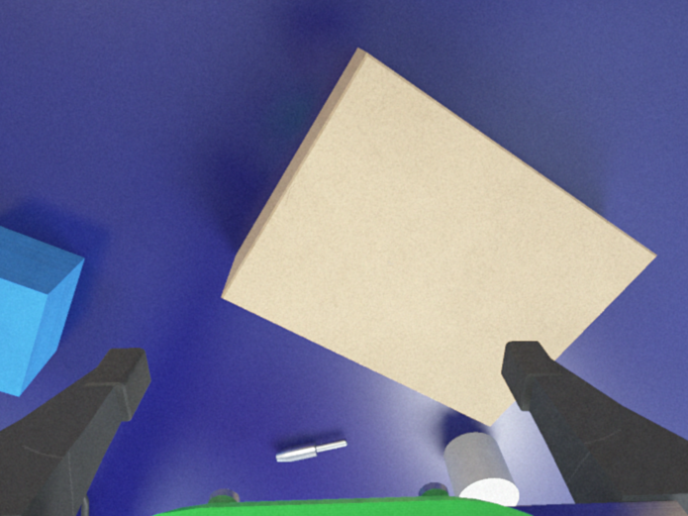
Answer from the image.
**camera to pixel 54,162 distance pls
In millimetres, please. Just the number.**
200

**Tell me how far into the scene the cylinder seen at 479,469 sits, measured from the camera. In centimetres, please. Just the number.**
25.5

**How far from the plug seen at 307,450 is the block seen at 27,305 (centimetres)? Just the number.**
15.8

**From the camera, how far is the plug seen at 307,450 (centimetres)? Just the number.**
26.9

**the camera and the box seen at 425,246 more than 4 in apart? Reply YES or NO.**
YES.

